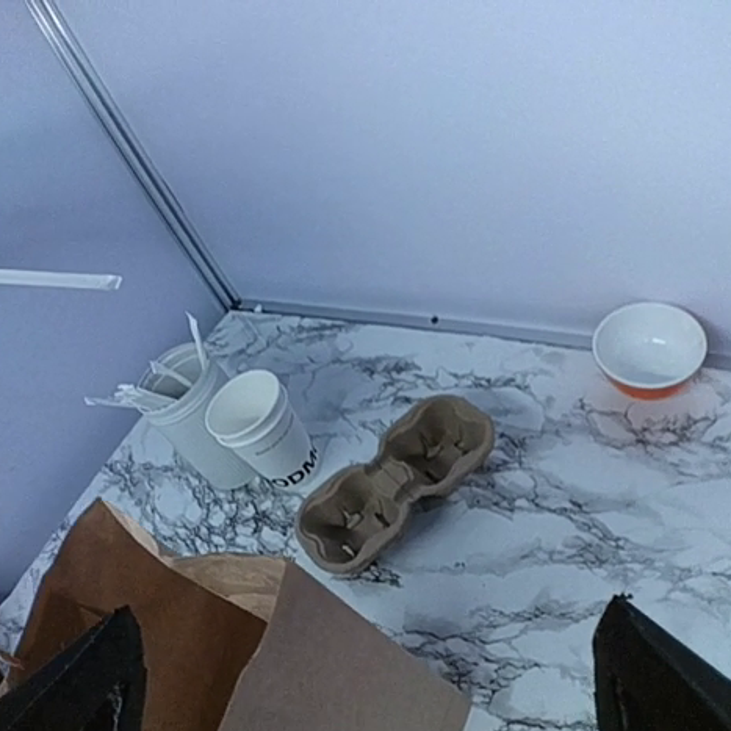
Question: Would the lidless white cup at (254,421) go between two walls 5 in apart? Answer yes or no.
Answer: Yes.

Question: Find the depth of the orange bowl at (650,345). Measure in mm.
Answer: About 510 mm.

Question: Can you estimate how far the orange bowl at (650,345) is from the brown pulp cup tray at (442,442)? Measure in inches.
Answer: Around 9.6 in.

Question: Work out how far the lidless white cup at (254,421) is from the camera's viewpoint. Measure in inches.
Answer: 21.3 in from the camera.

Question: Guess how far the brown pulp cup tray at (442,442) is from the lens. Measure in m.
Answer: Close to 0.560 m.

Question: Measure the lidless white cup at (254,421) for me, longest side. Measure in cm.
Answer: About 13.8 cm, I think.

